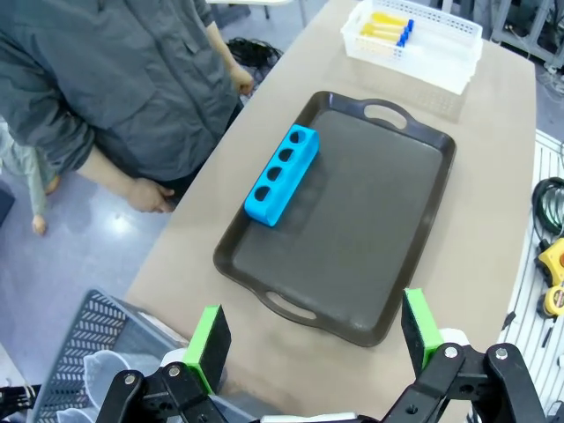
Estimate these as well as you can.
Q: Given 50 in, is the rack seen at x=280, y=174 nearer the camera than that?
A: yes
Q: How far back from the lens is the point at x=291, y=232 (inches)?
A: about 20.2 in
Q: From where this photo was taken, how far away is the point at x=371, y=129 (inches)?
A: about 22.3 in
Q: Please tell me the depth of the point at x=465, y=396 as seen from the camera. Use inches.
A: about 3.1 in
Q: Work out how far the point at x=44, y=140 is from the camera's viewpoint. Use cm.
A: about 46.0 cm
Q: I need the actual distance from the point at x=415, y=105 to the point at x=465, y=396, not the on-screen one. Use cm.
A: about 60.9 cm
